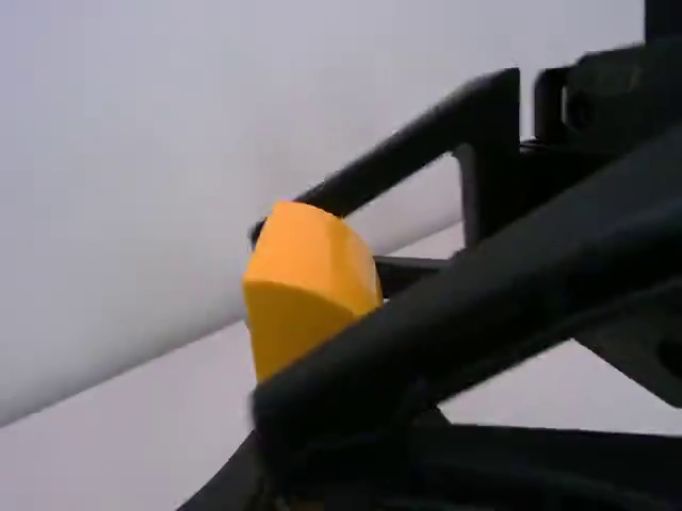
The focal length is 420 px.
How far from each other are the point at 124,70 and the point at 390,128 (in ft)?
0.906

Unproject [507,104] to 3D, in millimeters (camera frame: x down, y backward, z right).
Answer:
(-39, -104, 40)

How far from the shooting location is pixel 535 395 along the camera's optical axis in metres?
0.378

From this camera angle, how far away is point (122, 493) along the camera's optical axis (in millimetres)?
321

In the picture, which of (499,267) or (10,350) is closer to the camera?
(499,267)

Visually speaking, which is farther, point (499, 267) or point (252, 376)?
point (252, 376)

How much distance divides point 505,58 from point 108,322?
557 millimetres

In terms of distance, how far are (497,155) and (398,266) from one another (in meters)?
0.038

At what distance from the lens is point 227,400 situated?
0.385 meters

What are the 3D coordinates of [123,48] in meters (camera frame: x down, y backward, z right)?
(-0.156, -0.304, -0.168)

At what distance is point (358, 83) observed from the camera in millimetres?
430

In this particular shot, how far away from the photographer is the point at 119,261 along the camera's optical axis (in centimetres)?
38.2

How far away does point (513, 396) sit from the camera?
14.85 inches

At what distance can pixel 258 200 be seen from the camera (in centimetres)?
43.2

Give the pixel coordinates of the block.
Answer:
(307, 279)

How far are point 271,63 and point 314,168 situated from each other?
0.381 ft

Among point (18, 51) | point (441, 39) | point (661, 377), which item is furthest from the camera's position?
point (441, 39)

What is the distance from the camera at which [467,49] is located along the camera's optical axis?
0.490 metres
